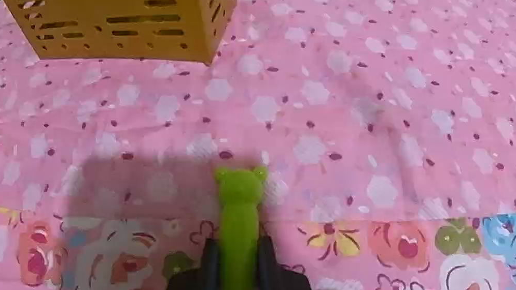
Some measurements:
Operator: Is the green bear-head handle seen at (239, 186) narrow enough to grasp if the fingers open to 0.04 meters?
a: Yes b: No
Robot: a
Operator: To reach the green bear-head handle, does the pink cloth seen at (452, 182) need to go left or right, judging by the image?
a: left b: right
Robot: a
